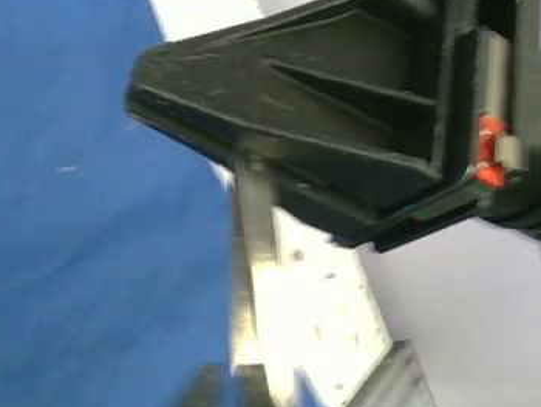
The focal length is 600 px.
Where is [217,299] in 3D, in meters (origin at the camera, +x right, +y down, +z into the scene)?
(-0.044, 0.079, 0.492)

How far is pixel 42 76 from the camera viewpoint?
0.422 metres

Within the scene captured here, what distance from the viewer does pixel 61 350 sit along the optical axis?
1.204ft

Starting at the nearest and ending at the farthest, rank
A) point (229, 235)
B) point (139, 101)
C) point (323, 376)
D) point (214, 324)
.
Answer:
point (139, 101) < point (214, 324) < point (229, 235) < point (323, 376)

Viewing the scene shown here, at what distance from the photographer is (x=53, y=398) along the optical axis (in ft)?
1.165

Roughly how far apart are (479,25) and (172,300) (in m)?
0.320

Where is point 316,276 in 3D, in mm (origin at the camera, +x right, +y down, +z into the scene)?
(48, 78, 635)

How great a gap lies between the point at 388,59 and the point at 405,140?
2.8 cm

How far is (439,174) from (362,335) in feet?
1.769

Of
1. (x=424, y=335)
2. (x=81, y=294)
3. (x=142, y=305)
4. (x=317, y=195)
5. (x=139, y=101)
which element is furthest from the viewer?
(x=424, y=335)

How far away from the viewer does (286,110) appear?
16.5 centimetres

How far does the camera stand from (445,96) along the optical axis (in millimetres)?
174

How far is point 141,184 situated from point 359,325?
328 millimetres

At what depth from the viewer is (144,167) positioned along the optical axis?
47.1cm

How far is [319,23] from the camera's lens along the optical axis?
180 mm

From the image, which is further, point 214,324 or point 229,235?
point 229,235

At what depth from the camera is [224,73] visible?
16.1cm

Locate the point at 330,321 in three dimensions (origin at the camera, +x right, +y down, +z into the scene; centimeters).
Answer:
(6.3, 12.5, 63.1)

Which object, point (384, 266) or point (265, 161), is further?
point (384, 266)

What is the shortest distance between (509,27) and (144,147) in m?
0.338

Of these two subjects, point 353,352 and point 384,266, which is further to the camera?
point 384,266

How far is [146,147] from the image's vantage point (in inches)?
18.86

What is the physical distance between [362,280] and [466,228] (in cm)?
13.1
